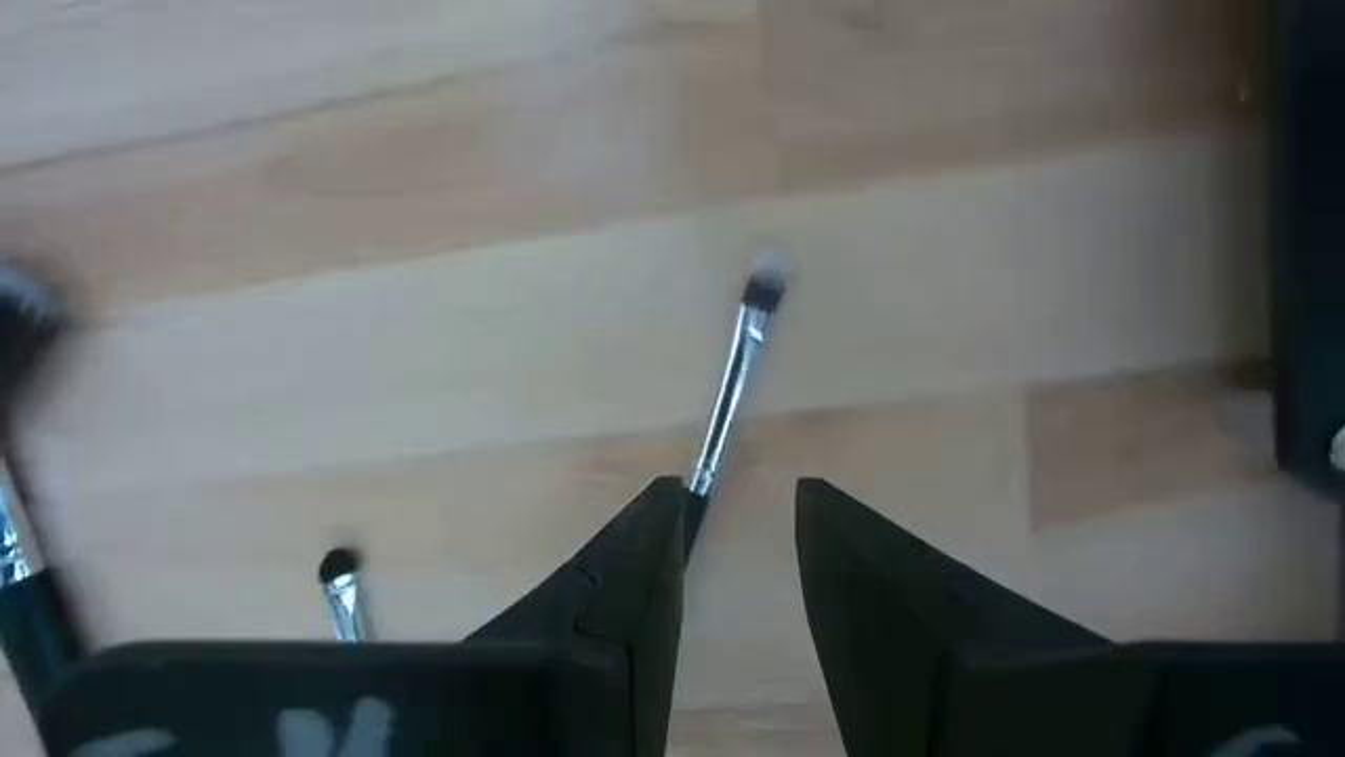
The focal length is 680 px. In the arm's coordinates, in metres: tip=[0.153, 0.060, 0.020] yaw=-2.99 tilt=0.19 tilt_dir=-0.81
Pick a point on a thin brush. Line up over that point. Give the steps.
Thin brush: pixel (732, 390)
Going straight down, the gripper lands at: (743, 426)
Offset right in the picture ≈ -0.003 m
Offset up in the picture ≈ 0.008 m
Picture right, in the arm's axes = (cos(yaw), sin(yaw)) = (cos(-2.99), sin(-2.99)) = (-0.989, -0.151)
Picture up, in the arm's axes = (-sin(yaw), cos(yaw)) = (0.151, -0.989)
Move = offset right × picture right + offset up × picture up = -0.003 × (-0.989, -0.151) + 0.008 × (0.151, -0.989) = (0.004, -0.007) m
New position = tip + move = (0.153, 0.060) + (0.004, -0.007) = (0.157, 0.053) m
Distance to move = √(0.004² + (-0.007)²) = 0.008 m
Already lined up (within 0.02 m)? 0.008 < 0.02, so yes
